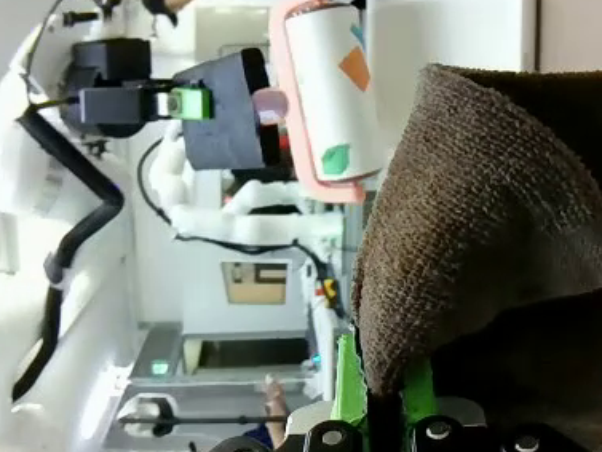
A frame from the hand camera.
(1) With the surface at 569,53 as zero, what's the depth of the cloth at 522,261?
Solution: -0.5 ft
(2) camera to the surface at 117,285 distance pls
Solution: 17.5 ft
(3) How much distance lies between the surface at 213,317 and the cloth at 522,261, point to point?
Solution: 18.7 ft
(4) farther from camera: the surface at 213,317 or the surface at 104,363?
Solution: the surface at 213,317
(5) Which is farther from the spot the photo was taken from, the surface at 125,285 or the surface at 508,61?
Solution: the surface at 125,285
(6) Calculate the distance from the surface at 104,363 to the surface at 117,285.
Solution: 2.9 ft
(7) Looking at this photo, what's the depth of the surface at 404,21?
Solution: 1.2 ft
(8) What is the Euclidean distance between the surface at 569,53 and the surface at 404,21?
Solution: 0.4 ft
